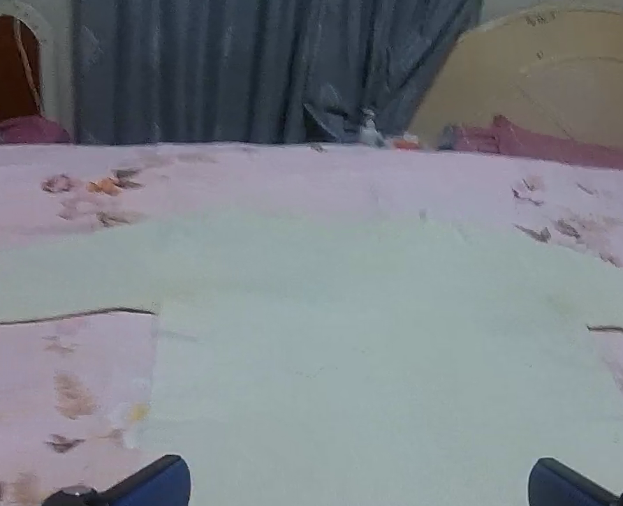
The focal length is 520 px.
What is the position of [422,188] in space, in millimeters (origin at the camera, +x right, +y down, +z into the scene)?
(134, -82, 627)

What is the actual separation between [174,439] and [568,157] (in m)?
1.777

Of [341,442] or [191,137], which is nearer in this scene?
[341,442]

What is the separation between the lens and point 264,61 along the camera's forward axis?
1.580m

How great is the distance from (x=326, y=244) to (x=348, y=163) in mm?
212

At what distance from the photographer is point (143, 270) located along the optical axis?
0.430 m

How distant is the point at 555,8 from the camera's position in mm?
1573

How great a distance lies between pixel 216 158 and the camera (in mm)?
644

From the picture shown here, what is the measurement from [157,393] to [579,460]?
10.93 inches

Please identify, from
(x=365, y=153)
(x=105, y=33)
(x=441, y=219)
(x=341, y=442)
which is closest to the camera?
(x=341, y=442)

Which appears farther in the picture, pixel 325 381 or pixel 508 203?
pixel 508 203

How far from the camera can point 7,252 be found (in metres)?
0.442

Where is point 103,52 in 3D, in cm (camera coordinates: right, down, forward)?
(-67.1, -66.0, 149.6)

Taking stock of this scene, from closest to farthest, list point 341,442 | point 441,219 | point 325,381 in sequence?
point 341,442 → point 325,381 → point 441,219

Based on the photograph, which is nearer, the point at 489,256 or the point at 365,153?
the point at 489,256

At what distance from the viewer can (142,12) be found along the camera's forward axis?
1.449 m

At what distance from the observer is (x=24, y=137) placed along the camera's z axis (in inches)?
58.08

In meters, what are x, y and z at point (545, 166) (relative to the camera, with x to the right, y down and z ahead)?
(0.369, -0.150, 0.771)

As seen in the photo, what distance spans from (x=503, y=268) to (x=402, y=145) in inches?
48.92

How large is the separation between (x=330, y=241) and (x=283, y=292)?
9.8 centimetres

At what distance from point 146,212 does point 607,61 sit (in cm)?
185.7

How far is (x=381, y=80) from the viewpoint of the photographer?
1.654 meters

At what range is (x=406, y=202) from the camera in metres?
0.589
